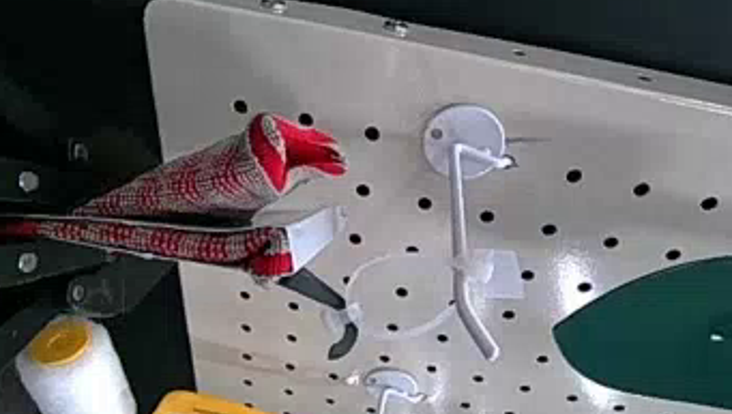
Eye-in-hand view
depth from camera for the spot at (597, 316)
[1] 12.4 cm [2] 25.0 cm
[1]
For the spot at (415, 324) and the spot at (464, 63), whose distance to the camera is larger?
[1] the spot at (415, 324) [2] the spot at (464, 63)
[1]
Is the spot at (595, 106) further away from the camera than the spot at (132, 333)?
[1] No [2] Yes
[1]
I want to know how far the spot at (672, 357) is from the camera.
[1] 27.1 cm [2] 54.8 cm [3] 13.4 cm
[3]
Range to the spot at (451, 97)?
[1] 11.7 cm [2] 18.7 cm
[2]
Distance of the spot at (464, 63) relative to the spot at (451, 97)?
1.4 cm
